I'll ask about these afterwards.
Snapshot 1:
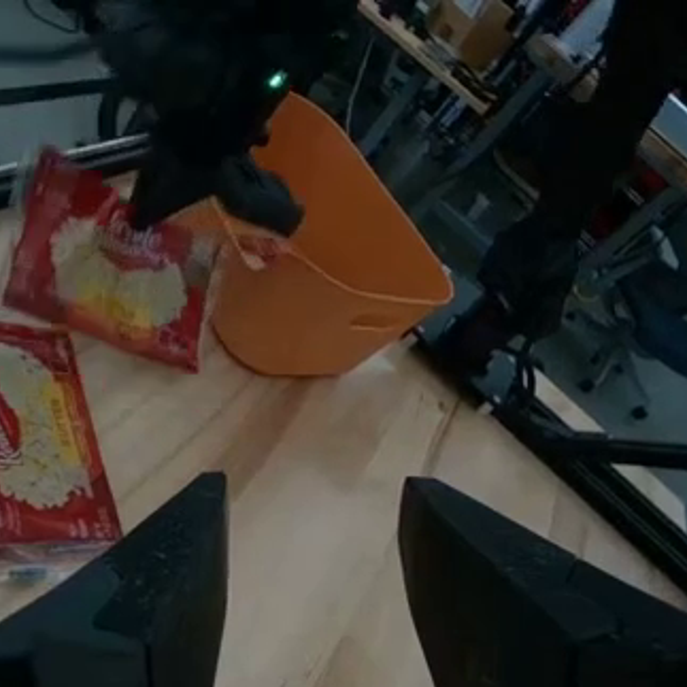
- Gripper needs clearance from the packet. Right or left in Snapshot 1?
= right
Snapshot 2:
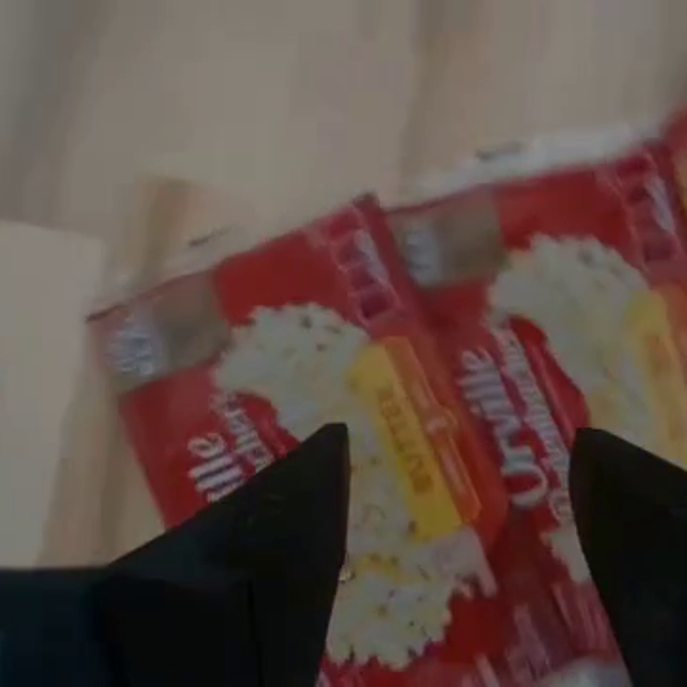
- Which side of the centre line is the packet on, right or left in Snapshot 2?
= right
